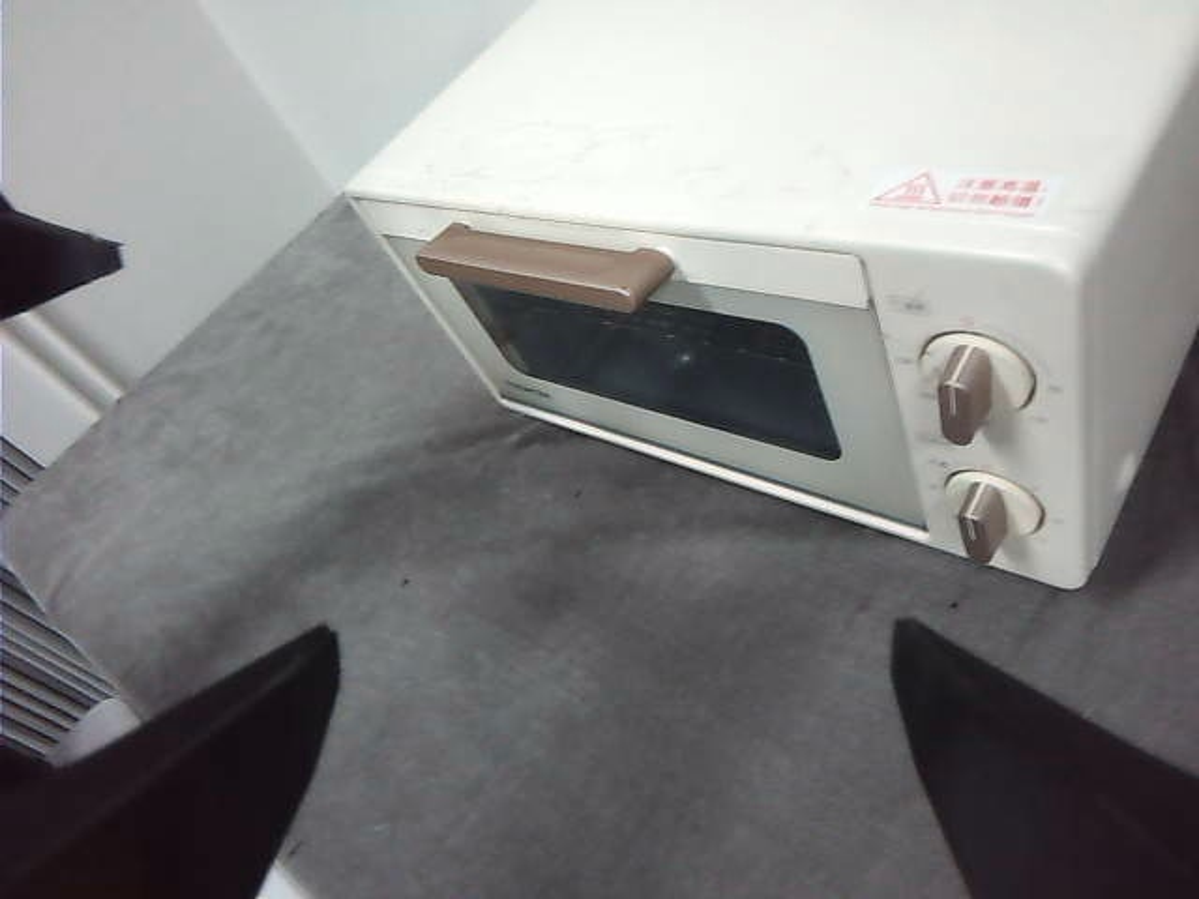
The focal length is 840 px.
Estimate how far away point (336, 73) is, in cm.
131.4
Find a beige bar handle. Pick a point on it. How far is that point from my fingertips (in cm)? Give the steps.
Where the fingertips would meet: pixel (621, 649), depth ≈ 12.3 cm
Beige bar handle: pixel (609, 280), depth ≈ 32.5 cm
Ahead = object depth - fingertip depth = 32.5 - 12.3 = 20.2 cm
Right of the fingertips ≈ -0.3 cm
Down from the fingertips ≈ -9.4 cm
Distance = sqrt(ahead^2 + right^2 + down^2) = sqrt(20.2^2 + (-0.3)^2 + (-9.4)^2) = 22.3 cm
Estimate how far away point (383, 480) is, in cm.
60.7
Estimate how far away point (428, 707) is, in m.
0.467
